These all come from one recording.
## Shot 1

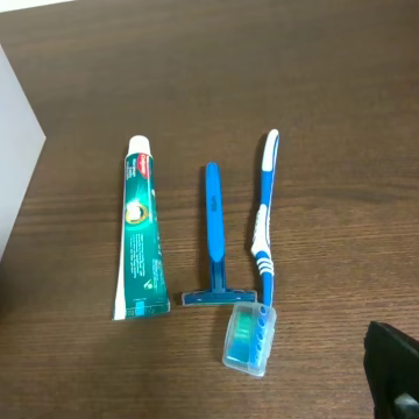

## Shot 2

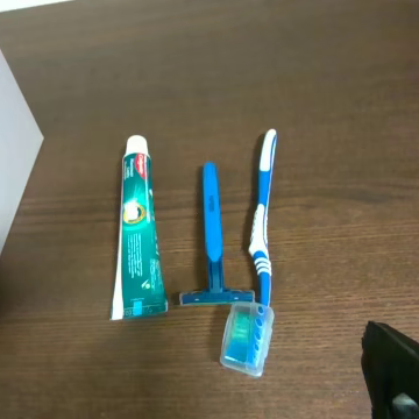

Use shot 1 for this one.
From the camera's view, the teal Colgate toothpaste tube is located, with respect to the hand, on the left.
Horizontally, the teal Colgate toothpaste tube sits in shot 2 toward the left.
